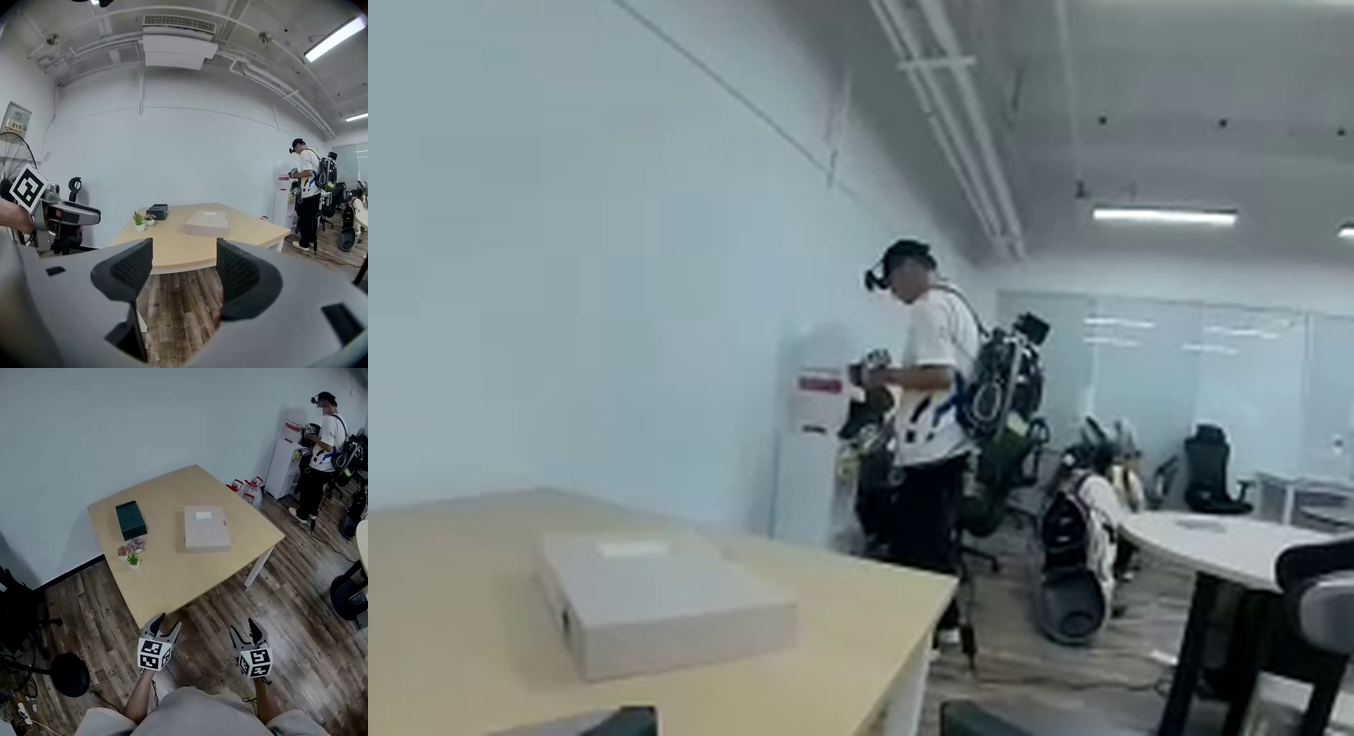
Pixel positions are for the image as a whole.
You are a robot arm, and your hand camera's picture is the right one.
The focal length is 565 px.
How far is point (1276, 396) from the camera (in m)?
4.376
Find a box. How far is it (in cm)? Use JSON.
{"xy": [667, 598], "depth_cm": 55.1}
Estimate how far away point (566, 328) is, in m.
1.335
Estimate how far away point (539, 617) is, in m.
0.593
